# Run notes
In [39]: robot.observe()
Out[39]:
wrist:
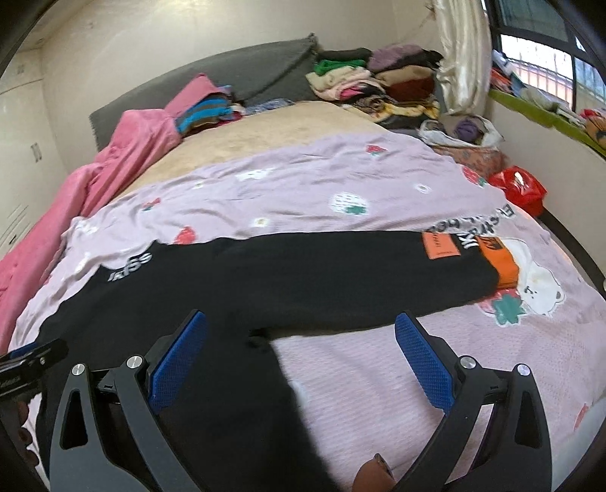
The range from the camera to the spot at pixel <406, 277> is 9.2 inches.
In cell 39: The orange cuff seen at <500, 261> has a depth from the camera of 8.1 inches.
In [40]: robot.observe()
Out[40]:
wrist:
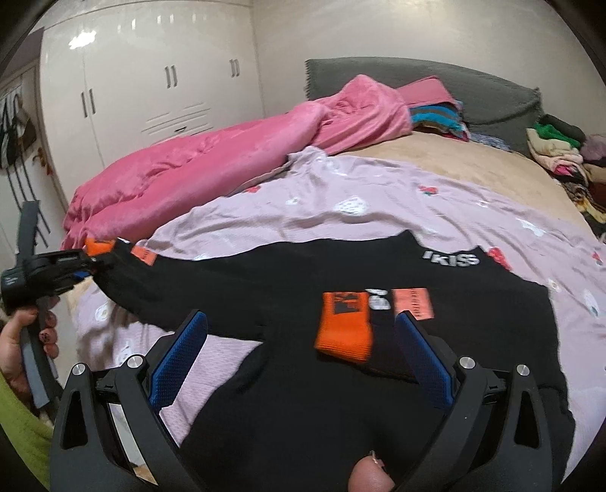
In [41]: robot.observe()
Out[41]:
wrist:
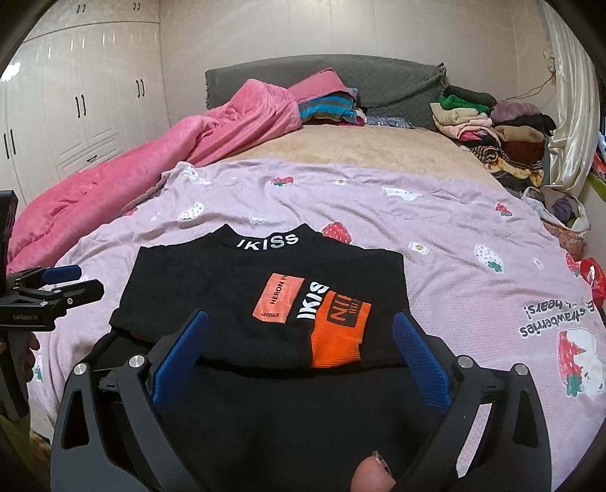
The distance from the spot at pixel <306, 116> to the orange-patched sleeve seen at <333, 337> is 59.9 inches.
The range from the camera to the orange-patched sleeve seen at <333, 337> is 8.4 inches.
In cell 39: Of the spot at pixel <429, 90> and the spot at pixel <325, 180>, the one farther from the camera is the spot at pixel <429, 90>.
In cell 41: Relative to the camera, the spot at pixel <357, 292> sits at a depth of 10.5 inches.
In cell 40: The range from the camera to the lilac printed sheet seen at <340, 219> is 15.5 inches.
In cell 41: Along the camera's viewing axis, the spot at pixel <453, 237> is 14.2 inches out.
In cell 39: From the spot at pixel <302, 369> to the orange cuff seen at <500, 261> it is 10.2 inches.
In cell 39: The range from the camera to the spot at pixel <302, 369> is 7.2 inches.
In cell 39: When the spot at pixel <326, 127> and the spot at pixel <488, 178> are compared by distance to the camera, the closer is the spot at pixel <326, 127>.
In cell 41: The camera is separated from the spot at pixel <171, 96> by 77.1 inches.
